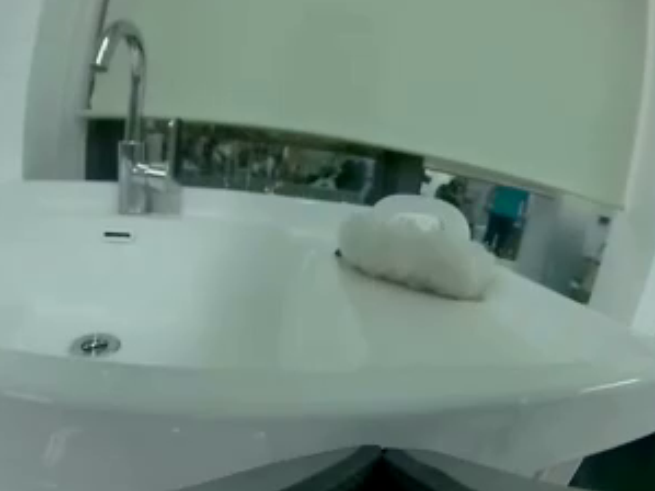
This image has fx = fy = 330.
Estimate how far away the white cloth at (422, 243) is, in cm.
34.5
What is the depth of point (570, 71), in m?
0.757
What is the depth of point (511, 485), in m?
0.076
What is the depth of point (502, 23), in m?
0.672
